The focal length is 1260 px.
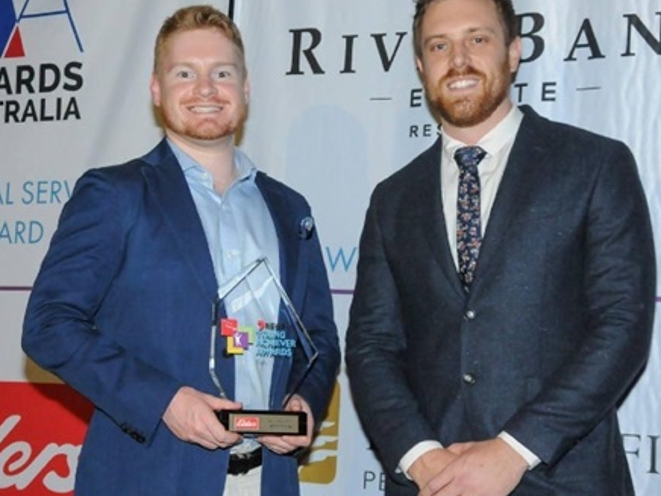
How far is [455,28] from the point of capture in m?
2.55

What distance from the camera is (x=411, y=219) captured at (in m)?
2.54

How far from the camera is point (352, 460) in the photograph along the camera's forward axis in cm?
336

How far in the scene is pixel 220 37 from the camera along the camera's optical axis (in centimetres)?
267

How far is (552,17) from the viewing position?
3250mm

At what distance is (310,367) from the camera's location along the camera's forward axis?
2522 mm

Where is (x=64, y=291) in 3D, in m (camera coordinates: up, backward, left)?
(-0.09, -2.43, 0.52)

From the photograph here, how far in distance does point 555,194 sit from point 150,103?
1655mm

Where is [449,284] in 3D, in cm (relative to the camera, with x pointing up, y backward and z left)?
(-7, -242, -23)

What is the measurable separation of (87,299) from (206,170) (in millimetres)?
390

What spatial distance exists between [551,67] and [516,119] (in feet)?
2.33

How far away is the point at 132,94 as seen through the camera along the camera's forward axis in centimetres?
372

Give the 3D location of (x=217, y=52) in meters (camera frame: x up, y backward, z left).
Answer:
(0.41, -2.64, 0.24)

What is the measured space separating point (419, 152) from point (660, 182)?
0.63m

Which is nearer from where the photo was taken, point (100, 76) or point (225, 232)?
point (225, 232)

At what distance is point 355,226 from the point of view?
3.41m

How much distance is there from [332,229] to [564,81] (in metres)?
0.73

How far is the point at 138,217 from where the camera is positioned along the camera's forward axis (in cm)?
249

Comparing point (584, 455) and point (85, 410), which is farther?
point (85, 410)

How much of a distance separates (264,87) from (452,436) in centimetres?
148

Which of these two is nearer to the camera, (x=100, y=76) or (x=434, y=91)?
(x=434, y=91)
